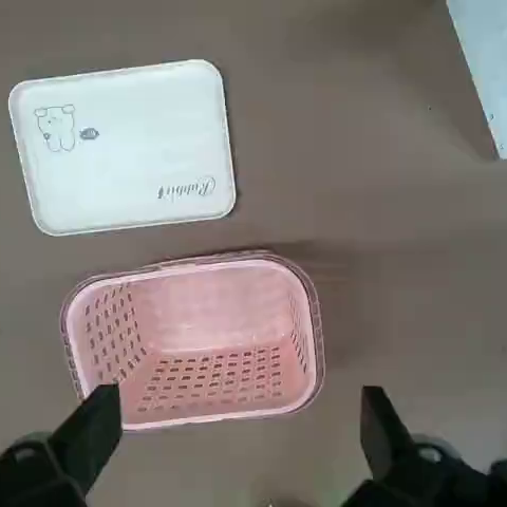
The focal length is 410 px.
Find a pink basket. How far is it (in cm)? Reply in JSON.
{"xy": [203, 338], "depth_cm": 64.9}
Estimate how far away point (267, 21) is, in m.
0.560
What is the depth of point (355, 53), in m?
0.566
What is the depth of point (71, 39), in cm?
56.8
